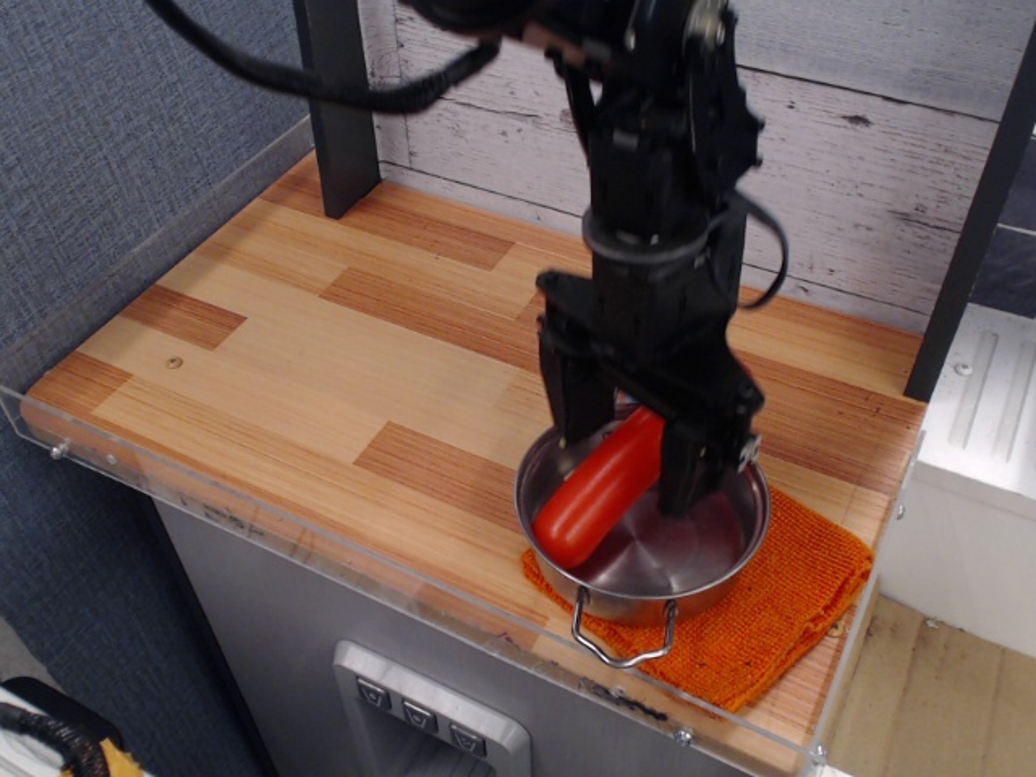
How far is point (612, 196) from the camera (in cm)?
30.0
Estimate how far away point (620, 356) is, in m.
0.335
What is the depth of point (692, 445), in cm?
32.5
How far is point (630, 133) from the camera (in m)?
0.284
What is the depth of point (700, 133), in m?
0.273
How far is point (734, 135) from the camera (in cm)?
29.1
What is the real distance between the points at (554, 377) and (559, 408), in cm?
1.6
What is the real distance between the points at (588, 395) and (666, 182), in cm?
11.8
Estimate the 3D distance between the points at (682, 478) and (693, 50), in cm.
14.5
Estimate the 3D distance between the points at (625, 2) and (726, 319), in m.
0.135
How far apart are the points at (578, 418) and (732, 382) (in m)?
0.085
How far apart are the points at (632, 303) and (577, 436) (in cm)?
8.9
